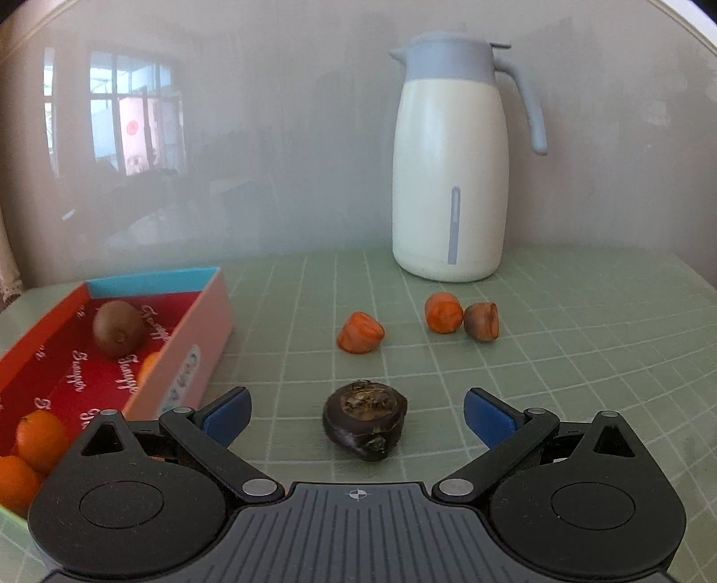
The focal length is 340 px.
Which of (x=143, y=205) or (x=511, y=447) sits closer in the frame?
(x=511, y=447)

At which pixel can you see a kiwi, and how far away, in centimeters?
(117,328), 22.3 centimeters

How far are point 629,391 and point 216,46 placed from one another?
570 millimetres

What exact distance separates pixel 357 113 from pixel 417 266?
0.21m

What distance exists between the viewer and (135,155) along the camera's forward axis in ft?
1.20

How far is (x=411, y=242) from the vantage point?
1.096 ft

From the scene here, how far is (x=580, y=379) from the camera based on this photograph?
0.662ft

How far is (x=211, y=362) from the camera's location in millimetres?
222

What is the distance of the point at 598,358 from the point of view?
21.9cm

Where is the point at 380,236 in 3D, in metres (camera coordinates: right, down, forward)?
(0.029, -0.098, 0.441)

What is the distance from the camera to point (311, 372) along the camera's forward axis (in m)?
0.23

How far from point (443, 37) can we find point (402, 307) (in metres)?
0.27

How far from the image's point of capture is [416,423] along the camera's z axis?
0.614ft

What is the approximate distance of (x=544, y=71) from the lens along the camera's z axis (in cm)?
32.3

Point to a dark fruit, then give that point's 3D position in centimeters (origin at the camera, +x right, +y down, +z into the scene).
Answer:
(365, 419), at (0.4, 5.4, 16.0)

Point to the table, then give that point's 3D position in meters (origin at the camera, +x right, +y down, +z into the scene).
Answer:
(582, 358), at (0.178, 0.039, 0.221)

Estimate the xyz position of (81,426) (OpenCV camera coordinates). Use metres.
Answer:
(-0.197, 0.082, 0.167)

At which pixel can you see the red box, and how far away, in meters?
(103, 363), 0.229 meters

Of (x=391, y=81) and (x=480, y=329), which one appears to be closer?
(x=480, y=329)

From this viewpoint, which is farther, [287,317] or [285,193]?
[285,193]

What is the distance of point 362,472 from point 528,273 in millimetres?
303
